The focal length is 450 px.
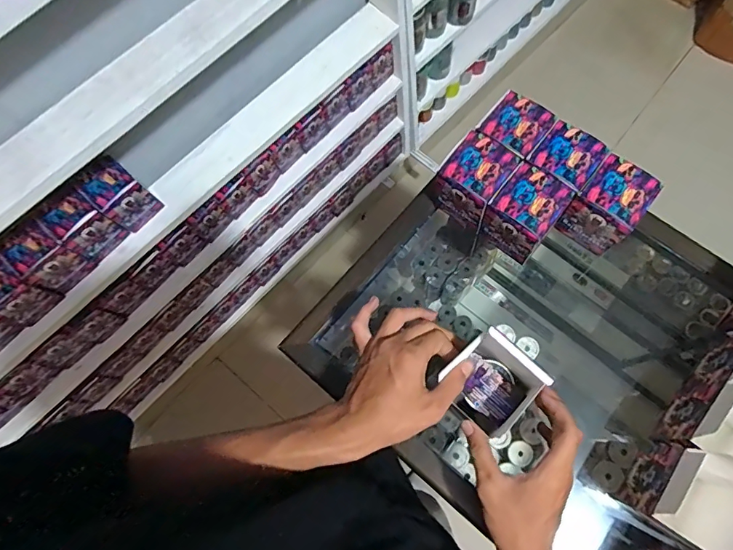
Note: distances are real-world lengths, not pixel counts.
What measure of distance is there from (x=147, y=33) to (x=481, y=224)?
54.3 centimetres

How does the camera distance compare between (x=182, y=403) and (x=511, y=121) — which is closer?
(x=511, y=121)

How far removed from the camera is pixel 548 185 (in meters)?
0.492

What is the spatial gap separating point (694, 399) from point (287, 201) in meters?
0.874

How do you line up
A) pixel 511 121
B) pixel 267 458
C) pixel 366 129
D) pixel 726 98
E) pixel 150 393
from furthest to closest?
pixel 726 98 > pixel 150 393 > pixel 366 129 > pixel 511 121 > pixel 267 458

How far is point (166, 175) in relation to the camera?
2.801 feet

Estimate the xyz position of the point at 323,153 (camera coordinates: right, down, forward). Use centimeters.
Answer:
(-9.4, -27.6, 103.3)

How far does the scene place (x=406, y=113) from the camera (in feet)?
3.830

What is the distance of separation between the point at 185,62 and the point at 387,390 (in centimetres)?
52.2

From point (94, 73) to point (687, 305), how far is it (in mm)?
1221

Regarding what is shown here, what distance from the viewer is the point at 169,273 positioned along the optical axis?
0.947 meters

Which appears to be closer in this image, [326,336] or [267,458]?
[267,458]

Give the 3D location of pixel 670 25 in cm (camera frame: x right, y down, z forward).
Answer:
(113.4, -92.8, 157.5)

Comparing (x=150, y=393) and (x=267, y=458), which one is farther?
(x=150, y=393)

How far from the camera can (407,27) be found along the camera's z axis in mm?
911

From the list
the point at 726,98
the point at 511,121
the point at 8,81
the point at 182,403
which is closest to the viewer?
the point at 511,121

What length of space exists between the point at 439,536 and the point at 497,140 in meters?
0.466

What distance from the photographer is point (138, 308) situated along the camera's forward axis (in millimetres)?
953

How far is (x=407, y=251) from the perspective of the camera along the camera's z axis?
0.763m

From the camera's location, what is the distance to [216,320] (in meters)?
1.214

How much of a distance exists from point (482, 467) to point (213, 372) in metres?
1.297

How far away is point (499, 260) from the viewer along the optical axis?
111.2 cm

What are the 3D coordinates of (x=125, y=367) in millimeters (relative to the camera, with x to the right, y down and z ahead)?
(-531, 207, 1059)
